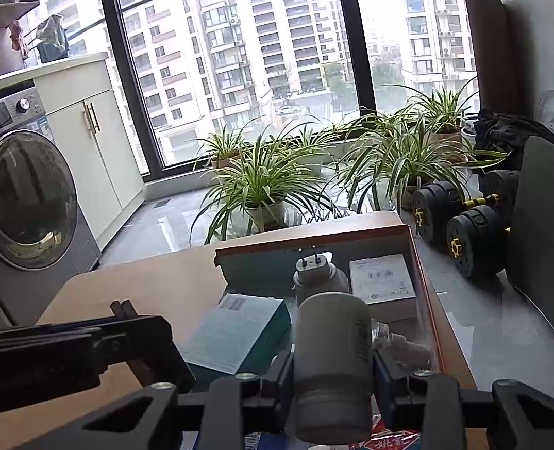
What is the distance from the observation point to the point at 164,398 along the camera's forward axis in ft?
0.263

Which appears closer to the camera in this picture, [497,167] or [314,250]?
[314,250]

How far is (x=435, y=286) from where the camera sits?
0.933 meters

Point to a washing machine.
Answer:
[14,194]

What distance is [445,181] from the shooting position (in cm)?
106.3

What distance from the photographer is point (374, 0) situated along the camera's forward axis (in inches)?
64.02

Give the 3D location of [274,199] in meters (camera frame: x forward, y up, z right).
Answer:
(1.368, 0.091, -0.010)

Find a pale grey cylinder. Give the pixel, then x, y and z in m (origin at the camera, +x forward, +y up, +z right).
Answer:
[334, 360], at (0.121, -0.045, 0.018)

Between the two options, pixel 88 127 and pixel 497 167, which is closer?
pixel 497 167

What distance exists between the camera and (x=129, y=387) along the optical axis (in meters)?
0.355

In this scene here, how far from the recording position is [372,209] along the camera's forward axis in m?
1.293

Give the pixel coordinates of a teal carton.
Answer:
[241,334]

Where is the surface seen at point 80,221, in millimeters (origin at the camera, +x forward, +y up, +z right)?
(1466, 32, -826)

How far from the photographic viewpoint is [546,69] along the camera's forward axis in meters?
1.182

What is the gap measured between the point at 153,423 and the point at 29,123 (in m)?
1.508

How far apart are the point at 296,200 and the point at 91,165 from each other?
0.996 m

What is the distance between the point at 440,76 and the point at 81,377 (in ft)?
6.659

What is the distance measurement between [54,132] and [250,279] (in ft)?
4.493

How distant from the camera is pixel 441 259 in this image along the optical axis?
1.022m

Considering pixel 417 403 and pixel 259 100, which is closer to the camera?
pixel 417 403

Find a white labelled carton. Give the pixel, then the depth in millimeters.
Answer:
(383, 285), 354 millimeters
